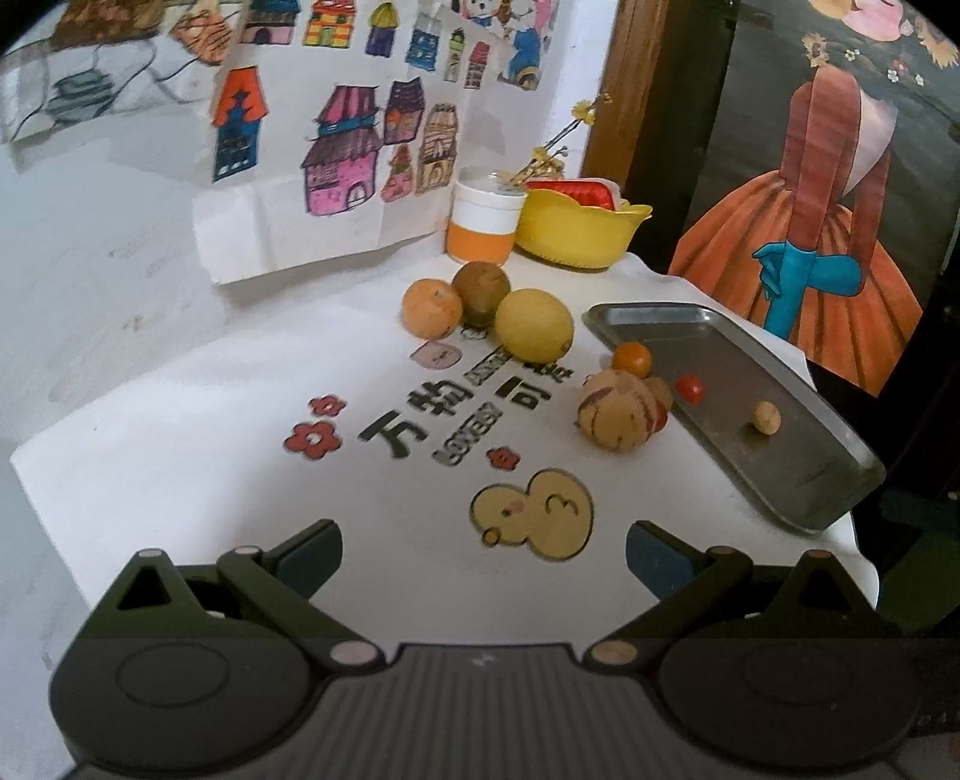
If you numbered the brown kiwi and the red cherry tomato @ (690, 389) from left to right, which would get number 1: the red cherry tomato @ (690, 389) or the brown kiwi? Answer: the brown kiwi
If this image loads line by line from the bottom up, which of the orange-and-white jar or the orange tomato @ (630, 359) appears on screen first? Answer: the orange tomato
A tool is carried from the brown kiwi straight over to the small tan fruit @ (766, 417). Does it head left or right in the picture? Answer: right
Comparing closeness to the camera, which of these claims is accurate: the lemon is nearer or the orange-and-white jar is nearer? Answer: the lemon is nearer
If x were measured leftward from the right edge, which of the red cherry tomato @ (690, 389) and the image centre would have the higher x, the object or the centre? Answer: the centre
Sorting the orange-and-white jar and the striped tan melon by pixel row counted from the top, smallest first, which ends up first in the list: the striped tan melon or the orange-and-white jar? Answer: the orange-and-white jar
